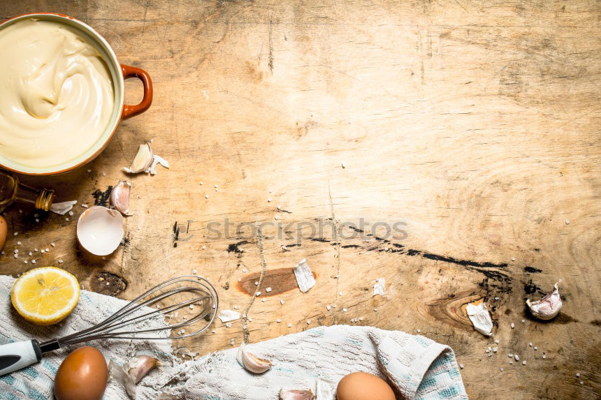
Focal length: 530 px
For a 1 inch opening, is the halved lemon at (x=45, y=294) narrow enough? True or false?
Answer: False.
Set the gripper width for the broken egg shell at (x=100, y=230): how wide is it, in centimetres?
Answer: 4.2 centimetres.
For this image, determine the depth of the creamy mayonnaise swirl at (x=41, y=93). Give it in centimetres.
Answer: 42.5 centimetres.
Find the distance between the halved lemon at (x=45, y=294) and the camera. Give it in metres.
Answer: 0.442 metres.
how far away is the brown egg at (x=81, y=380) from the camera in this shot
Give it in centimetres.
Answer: 42.2 centimetres.
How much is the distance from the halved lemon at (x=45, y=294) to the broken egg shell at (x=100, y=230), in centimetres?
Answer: 6.9 centimetres.
